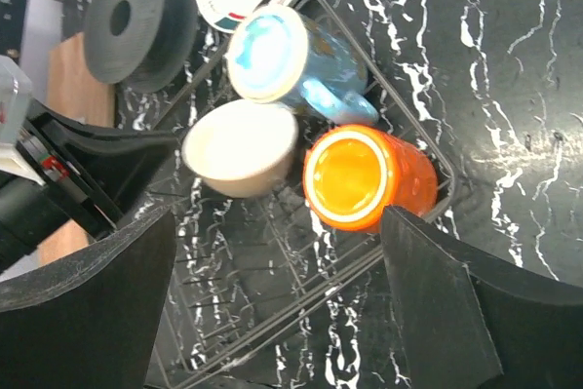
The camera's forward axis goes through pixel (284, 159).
Question: Give the blue mug's location relative to the fingertip point as (x, y, z) in cm; axes follow the camera with x right, y down, z forward.
Answer: 1.5, -9.0, 18.3

Question: From the gripper's fingertips, what is the position of the orange cup, in cm? Axes: x right, y down, z forward.
Answer: 7.1, -0.6, 17.3

